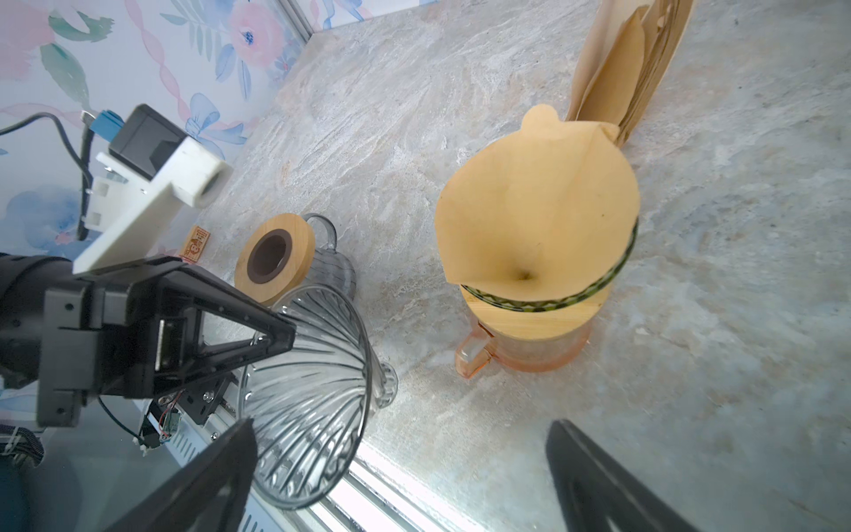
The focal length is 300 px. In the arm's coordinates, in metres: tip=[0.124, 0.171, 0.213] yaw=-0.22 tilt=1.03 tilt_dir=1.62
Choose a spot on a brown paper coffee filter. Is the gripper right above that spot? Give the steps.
Brown paper coffee filter: at (536, 215)
Going straight down, the gripper lands at: (497, 436)
Error right in the image: about 0.062 m
Error up in the image: about 0.115 m
Image right, in the arm's axes = (cos(yaw), sin(yaw)) = (cos(-0.22), sin(-0.22)) = (0.976, -0.218)
Image up, in the arm's axes = (-sin(yaw), cos(yaw)) = (0.218, 0.976)
Move = error right * image right + error up * image up = 0.062 * (0.976, -0.218) + 0.115 * (0.218, 0.976) = (0.086, 0.099) m
Goal = tip + move = (0.124, 0.171) + (0.086, 0.099) = (0.210, 0.270) m
Distance to move = sqrt(0.086^2 + 0.099^2) = 0.131 m
Lined up (within 0.02 m)? 0.131 >= 0.02, so no
